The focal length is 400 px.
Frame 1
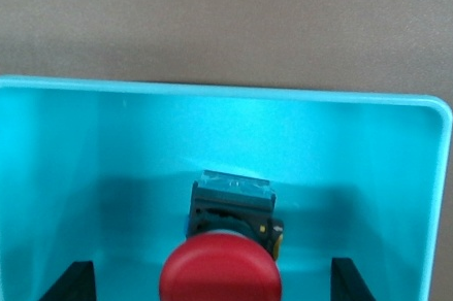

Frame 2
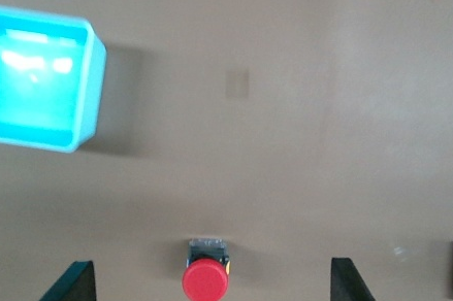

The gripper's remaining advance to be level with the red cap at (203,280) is 166 millimeters.
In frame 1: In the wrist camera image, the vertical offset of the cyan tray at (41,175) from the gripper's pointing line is 41 millimeters up.
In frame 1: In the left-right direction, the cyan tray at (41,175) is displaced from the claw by 65 millimeters left.
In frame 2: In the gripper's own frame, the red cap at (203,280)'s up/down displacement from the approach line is 91 millimeters down.
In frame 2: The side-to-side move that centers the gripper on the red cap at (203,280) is 21 millimeters left.
